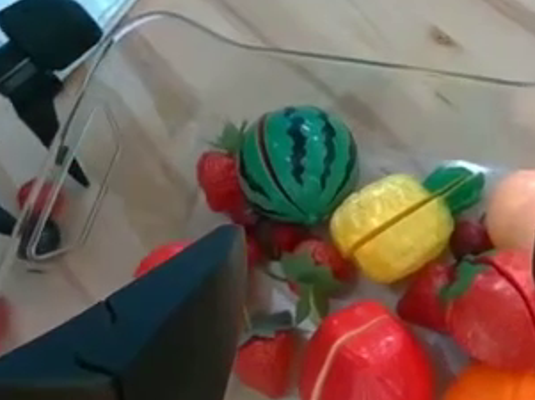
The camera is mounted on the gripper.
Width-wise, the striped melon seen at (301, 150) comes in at 0.06 m.
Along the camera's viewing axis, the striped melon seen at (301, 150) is 0.28 m out.
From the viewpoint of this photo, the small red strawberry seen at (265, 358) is 0.27 m away.
